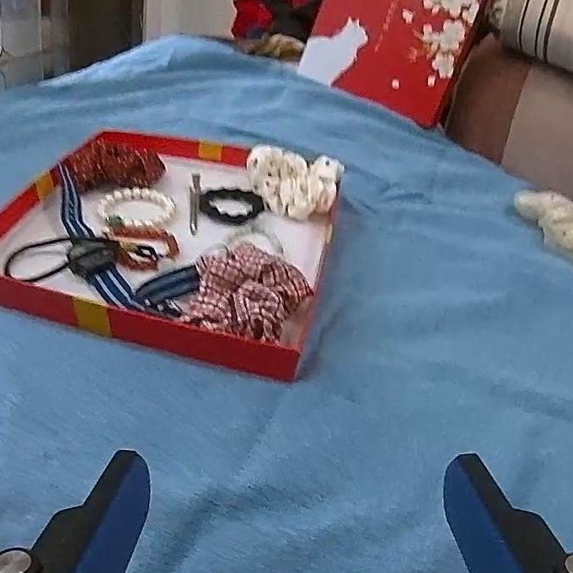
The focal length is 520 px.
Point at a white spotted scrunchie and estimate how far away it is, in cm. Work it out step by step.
Location: (292, 179)
Endpoints: (247, 175), (337, 195)
Size in pixels = sqrt((337 - 247)^2 + (195 - 175)^2) = 92 px
Physical size: about 8.4 cm
Depth = focal length * physical size / size in pixels = 520 * 8.4 / 92 = 47.5 cm
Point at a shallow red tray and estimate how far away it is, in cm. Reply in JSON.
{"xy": [128, 323], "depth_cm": 31.3}
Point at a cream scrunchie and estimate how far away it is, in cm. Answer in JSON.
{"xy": [562, 226], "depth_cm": 51.2}
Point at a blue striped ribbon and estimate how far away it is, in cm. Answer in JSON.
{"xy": [69, 209], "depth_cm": 39.6}
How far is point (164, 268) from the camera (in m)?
0.38
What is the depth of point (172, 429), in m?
0.28
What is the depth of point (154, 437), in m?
0.28
